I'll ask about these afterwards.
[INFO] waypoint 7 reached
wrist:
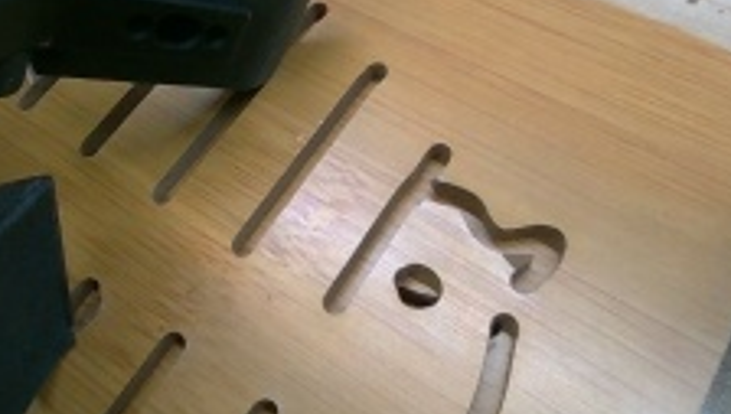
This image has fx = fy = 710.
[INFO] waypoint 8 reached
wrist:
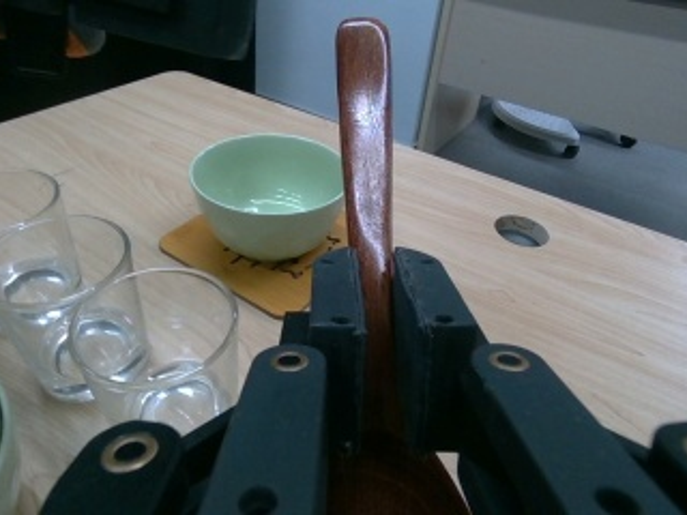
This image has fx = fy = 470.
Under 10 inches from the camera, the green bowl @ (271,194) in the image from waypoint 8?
no

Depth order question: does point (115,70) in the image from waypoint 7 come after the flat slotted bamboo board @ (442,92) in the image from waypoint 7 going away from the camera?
no

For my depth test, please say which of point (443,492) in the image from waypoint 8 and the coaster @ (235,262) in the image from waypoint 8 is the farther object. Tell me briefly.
I'd go with the coaster @ (235,262) in the image from waypoint 8.

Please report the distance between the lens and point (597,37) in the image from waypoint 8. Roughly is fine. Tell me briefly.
It's roughly 49 inches from the lens.

